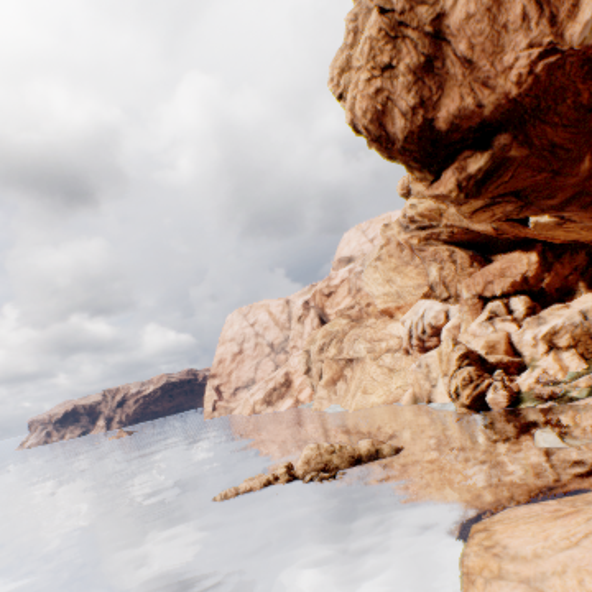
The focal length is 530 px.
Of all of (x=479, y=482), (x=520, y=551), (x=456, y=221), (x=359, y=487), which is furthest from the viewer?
(x=456, y=221)

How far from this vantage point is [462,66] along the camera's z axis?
102 ft

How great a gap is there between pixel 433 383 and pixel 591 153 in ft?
139

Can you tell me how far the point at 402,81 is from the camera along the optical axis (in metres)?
33.8

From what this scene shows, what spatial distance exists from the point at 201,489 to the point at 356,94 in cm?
3677

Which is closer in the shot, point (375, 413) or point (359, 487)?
point (359, 487)

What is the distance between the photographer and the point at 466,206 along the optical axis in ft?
128

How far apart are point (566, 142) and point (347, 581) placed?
25.6 metres

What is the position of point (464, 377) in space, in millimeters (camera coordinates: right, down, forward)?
(17625, 9145, 57626)

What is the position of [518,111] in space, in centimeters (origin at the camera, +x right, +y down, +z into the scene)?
(1119, -911, 3034)

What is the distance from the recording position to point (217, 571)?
27320 millimetres

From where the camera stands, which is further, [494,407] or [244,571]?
[494,407]

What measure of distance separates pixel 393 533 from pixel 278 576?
6900 mm

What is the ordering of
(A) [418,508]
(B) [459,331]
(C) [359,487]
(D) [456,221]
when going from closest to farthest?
1. (A) [418,508]
2. (C) [359,487]
3. (B) [459,331]
4. (D) [456,221]

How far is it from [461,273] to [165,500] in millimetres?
52404

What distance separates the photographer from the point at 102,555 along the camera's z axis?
114 feet

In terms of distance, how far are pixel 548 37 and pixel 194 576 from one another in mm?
31980

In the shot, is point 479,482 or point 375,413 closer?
point 479,482

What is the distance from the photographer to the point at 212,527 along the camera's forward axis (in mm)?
35972

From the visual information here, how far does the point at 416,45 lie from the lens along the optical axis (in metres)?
32.8

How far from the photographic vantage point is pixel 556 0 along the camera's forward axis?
26.8 metres

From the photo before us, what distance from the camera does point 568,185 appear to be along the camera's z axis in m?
34.3

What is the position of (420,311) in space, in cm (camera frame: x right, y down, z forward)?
(1777, 302, 8032)
